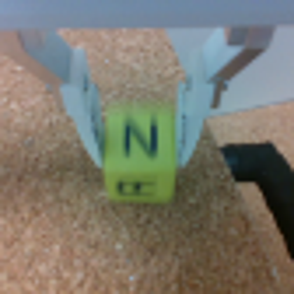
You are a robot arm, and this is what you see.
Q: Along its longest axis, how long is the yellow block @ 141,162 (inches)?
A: 1.9 inches
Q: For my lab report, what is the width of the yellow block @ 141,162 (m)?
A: 0.032 metres
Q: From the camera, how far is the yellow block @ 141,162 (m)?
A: 0.175 metres
